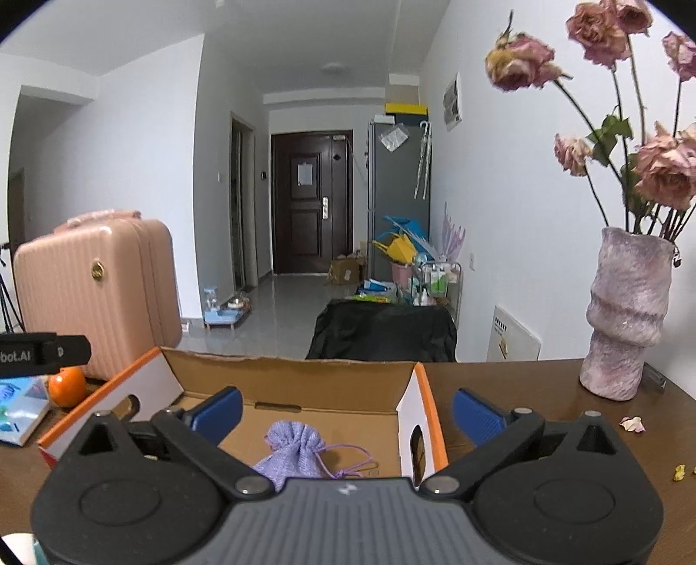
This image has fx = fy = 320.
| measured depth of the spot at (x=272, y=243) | 462 cm |
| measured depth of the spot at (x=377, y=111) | 392 cm |
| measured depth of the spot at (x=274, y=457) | 24 cm |
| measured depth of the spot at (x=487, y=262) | 146 cm |
